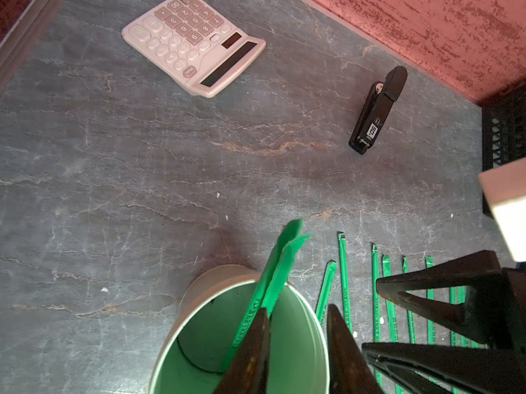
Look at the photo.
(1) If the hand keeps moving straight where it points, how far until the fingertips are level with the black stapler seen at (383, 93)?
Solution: Projected onto the approach axis, the distance from the fingertips to the black stapler seen at (383, 93) comes to 34.2 cm.
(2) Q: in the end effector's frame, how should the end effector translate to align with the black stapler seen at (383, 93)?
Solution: In the wrist camera view, aligning the jaws with the black stapler seen at (383, 93) takes a move of 14.2 cm right and 4.2 cm up.
